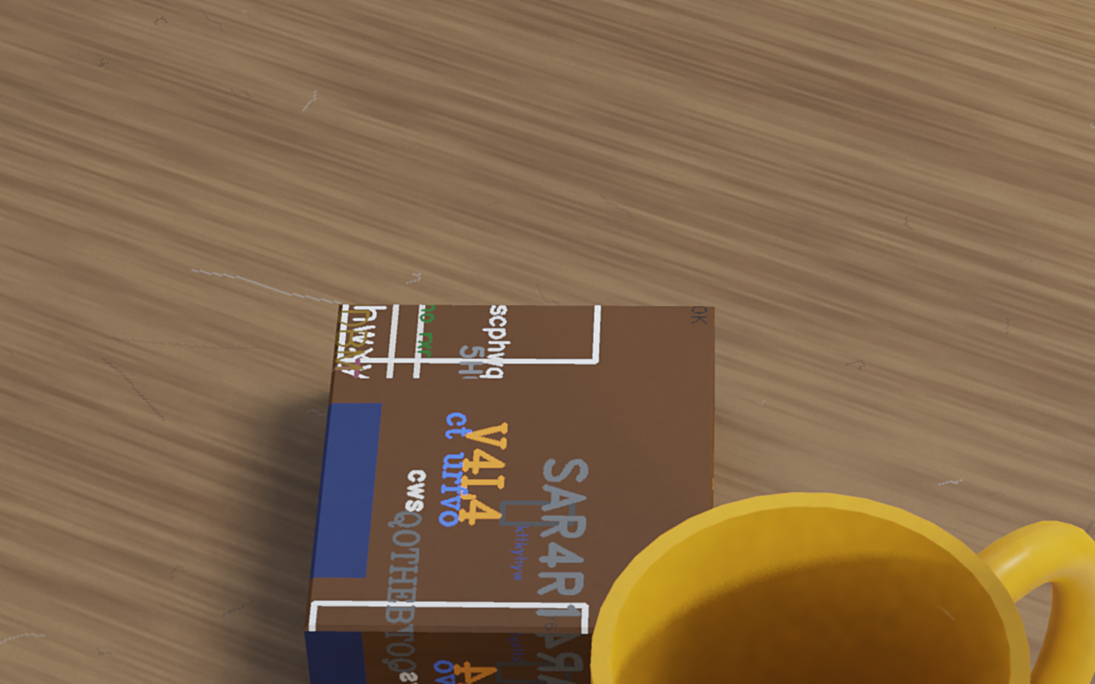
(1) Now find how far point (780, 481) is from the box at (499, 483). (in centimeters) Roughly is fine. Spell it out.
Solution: six centimetres
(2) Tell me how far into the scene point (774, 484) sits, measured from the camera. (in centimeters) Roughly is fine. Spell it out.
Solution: seventy-three centimetres
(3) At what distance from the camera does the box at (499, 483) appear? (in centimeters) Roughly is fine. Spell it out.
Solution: seventy centimetres
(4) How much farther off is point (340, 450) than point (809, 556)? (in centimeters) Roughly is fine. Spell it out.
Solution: ten centimetres
